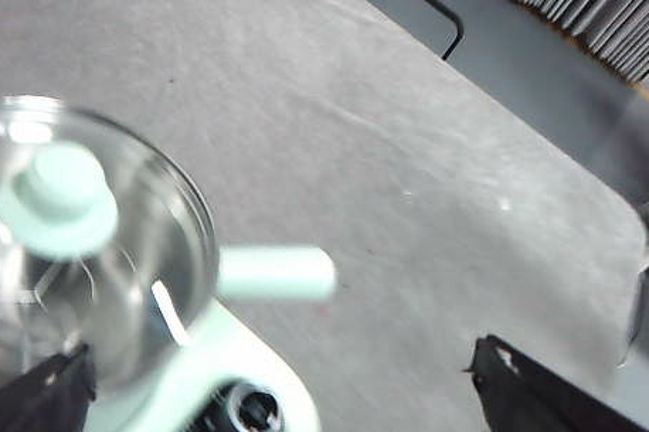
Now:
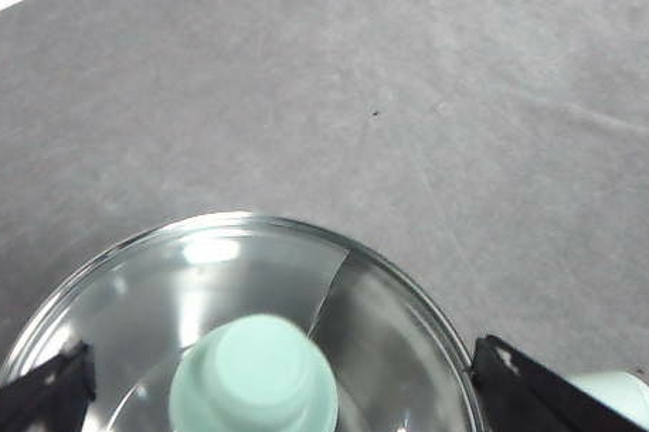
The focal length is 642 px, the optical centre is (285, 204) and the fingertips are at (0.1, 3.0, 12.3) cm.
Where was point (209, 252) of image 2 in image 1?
[28, 134]
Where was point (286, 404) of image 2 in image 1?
[84, 199]
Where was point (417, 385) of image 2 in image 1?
[178, 249]
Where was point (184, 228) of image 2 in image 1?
[15, 104]
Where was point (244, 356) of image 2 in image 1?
[58, 167]
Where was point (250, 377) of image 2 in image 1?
[61, 179]
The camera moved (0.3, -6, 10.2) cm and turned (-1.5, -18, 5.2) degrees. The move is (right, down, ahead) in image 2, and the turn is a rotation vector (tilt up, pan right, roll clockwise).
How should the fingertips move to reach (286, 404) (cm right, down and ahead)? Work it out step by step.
In image 1: (84, 199)
Lens distortion: small
Without the rotation = (84, 199) rotated by (1.5, 18, -5.2) degrees = (291, 191)
Disparity in y = 191 - 404 = -213 px
Pixels from centre = 191 - 204 = -13 px
Depth = (focal length * move down - pixels from centre * move ahead) / disparity = (642 * (-6) - (-13) * 10.2) / (-213) = (-3852 - (-132.6)) / (-213) = -3719.4 / (-213) = 17.5 cm
Right of the camera = (x - centre x) * depth / focal length = (286 - 285) * 17.5 / 642 = 0.0 cm
Down from the camera = (y - centre y) * depth / focal length = (404 - 204) * 17.5 / 642 = 5.5 cm
Offset = (right, down, depth) - fingertips = (0.0, 5.5, 17.5) - (0.1, 3.0, 12.3) = (-0.1, 2.5, 5.2) cm
If I closed now, would that point be between the fingertips? no
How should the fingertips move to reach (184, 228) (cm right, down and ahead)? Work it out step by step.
In image 1: (15, 104)
Lens distortion: small
Without the rotation = (15, 104) rotated by (1.5, 18, -5.2) degrees = (222, 109)
Disparity in y = 109 - 228 = -119 px
Pixels from centre = 109 - 204 = -95 px
Depth = (focal length * move down - pixels from centre * move ahead) / disparity = (642 * (-6) - (-95) * 10.2) / (-119) = (-3852 - (-969)) / (-119) = -2883 / (-119) = 24.2 cm
Right of the camera = (x - centre x) * depth / focal length = (184 - 285) * 24.2 / 642 = -3.8 cm
Down from the camera = (y - centre y) * depth / focal length = (228 - 204) * 24.2 / 642 = 0.9 cm
Offset = (right, down, depth) - fingertips = (-3.8, 0.9, 24.2) - (0.1, 3.0, 12.3) = (-3.9, -2.1, 11.9) cm
If I closed now, would that point be between the fingertips? no
